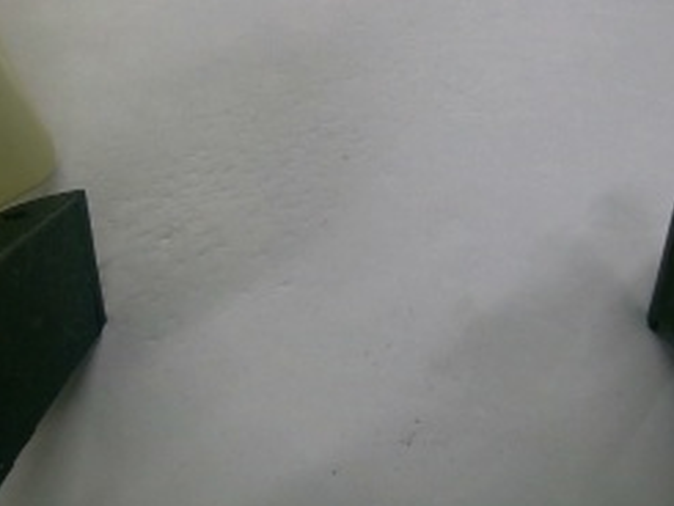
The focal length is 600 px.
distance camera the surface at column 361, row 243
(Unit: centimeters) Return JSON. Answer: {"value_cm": 10.3}
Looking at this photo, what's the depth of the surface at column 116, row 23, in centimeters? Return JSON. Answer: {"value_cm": 12.1}
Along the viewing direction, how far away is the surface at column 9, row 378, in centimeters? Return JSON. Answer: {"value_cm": 6.9}
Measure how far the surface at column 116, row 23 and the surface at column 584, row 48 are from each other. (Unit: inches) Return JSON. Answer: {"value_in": 3.8}
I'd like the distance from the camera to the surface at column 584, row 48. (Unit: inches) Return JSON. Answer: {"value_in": 4.8}
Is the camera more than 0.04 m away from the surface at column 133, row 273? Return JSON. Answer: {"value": true}
